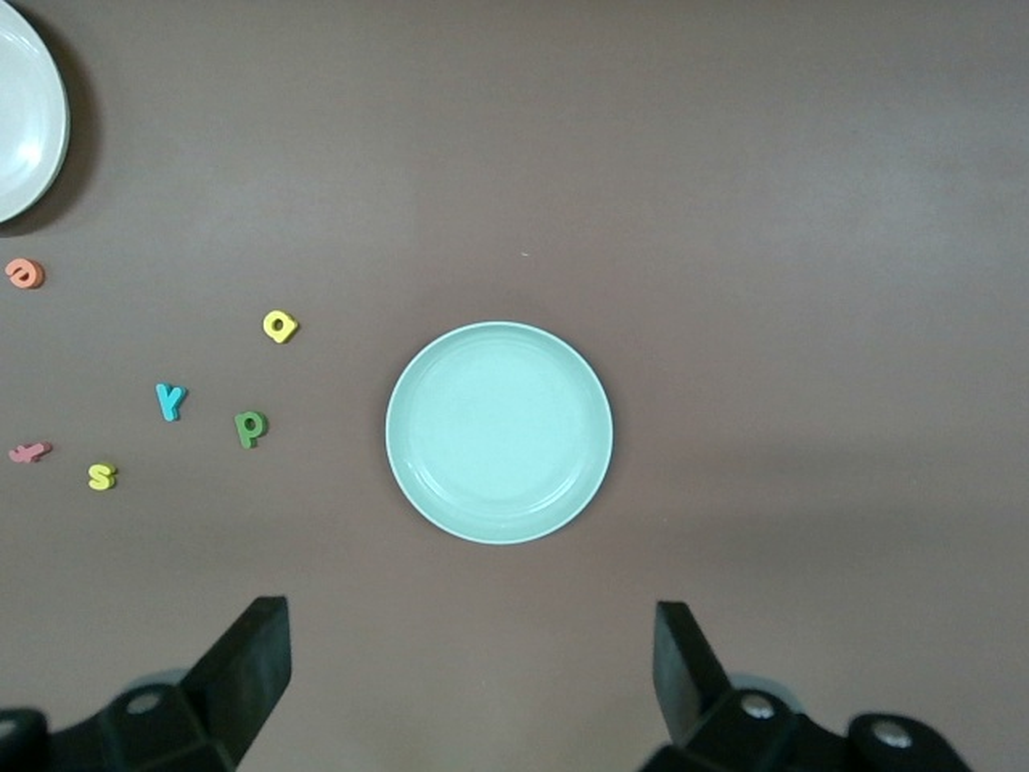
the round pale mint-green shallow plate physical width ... 19.8 centimeters
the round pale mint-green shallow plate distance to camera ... 56.3 centimeters
